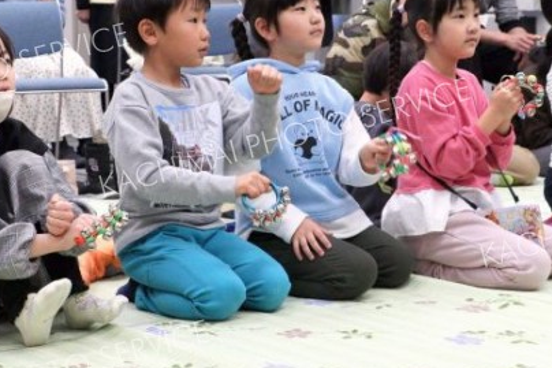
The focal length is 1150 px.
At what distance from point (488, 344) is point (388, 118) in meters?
0.91

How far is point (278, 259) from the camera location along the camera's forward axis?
7.04 feet

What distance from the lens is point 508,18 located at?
13.7 feet

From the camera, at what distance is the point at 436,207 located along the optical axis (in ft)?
7.32

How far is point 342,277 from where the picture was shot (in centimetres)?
207

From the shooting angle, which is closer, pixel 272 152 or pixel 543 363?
pixel 543 363

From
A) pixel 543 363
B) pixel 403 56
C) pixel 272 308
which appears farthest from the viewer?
pixel 403 56

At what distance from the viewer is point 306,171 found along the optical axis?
86.8 inches

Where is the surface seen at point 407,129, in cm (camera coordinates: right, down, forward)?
(26, -11, 223)

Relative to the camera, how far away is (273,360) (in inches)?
65.9

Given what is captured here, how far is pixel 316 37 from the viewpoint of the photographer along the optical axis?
2.19 meters

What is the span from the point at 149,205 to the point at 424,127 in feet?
1.85

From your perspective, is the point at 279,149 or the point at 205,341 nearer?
the point at 205,341

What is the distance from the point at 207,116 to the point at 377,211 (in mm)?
588

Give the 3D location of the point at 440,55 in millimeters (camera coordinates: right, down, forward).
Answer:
(327, -255, 2263)

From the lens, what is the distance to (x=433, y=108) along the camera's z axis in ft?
7.22

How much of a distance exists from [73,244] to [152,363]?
0.69 feet

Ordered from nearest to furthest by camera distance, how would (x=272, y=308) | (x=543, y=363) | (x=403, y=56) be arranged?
(x=543, y=363) < (x=272, y=308) < (x=403, y=56)

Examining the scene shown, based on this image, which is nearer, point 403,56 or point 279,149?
point 279,149

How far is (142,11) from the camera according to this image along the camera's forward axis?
2.05m

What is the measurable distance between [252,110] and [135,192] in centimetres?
25

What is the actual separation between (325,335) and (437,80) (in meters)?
0.65

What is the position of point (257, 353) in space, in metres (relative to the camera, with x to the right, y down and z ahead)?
(-0.03, 0.25, 1.71)
